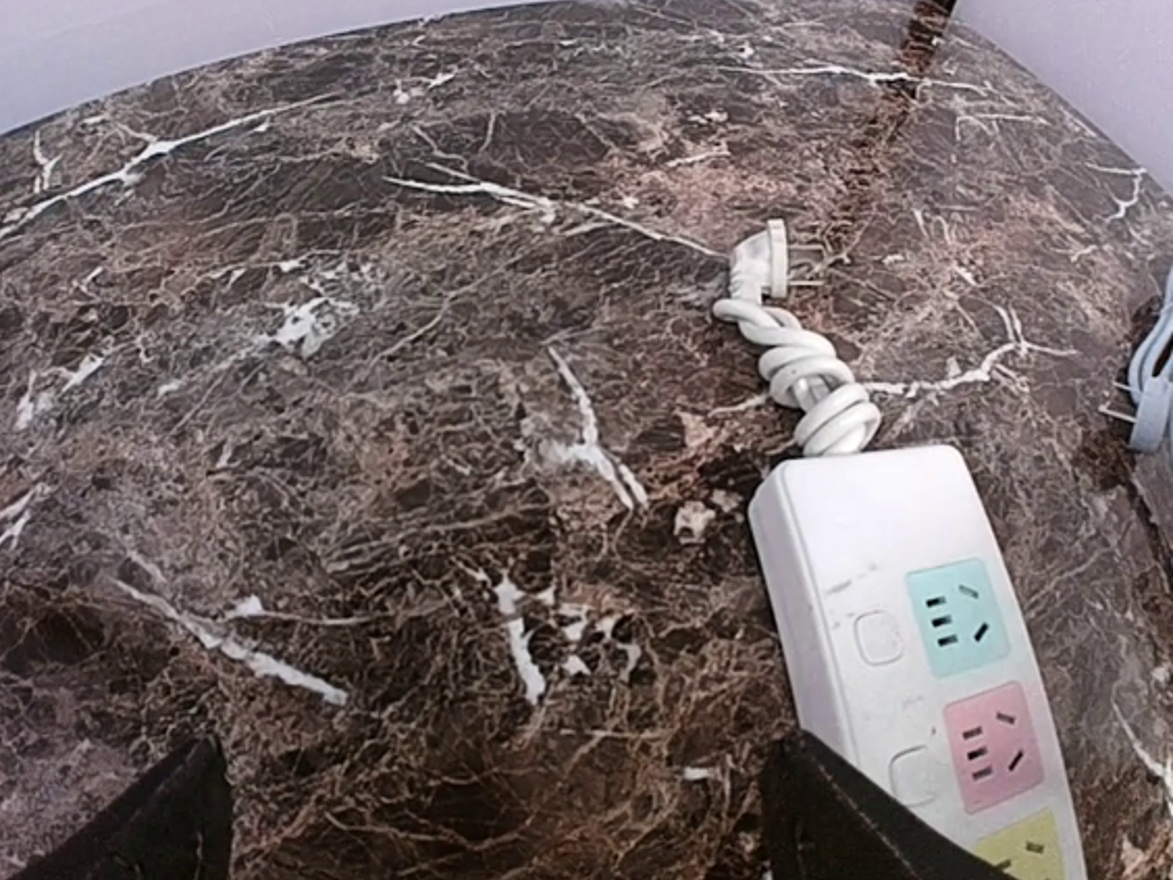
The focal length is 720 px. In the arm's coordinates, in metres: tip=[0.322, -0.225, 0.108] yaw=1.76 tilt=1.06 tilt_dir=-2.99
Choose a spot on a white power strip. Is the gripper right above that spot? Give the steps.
White power strip: pixel (911, 662)
Where the gripper would land: (482, 820)
Gap right in the image: about 0.120 m
Gap up in the image: about 0.030 m
Image right, in the arm's axes = (cos(yaw), sin(yaw)) = (cos(1.76), sin(1.76)) = (-0.188, 0.982)
Image up, in the arm's axes = (-sin(yaw), cos(yaw)) = (-0.982, -0.188)
Move = gap right * image right + gap up * image up = 0.120 * (-0.188, 0.982) + 0.030 * (-0.982, -0.188) = (-0.052, 0.112) m
Goal = tip + move = (0.322, -0.225) + (-0.052, 0.112) = (0.270, -0.113) m
Length of the move = sqrt((-0.052)^2 + 0.112^2) = 0.123 m
Lined up (within 0.02 m)? 0.123 >= 0.02, so no
